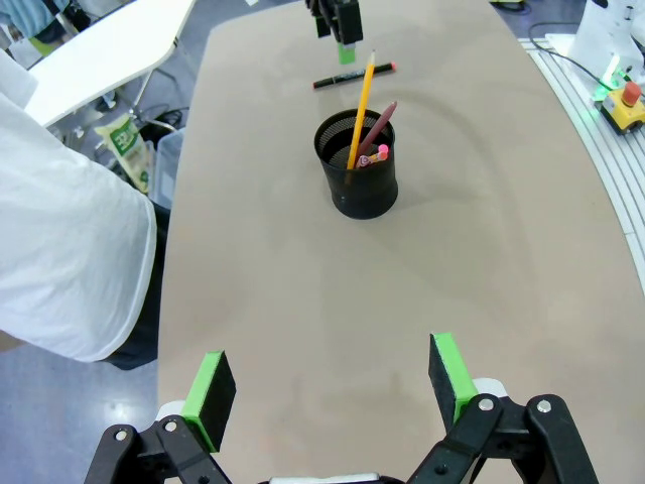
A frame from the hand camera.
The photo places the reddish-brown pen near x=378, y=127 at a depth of 34cm.
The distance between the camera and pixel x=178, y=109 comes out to 209cm.
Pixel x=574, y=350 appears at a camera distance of 32cm.
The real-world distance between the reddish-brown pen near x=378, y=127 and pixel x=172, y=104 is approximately 226cm.
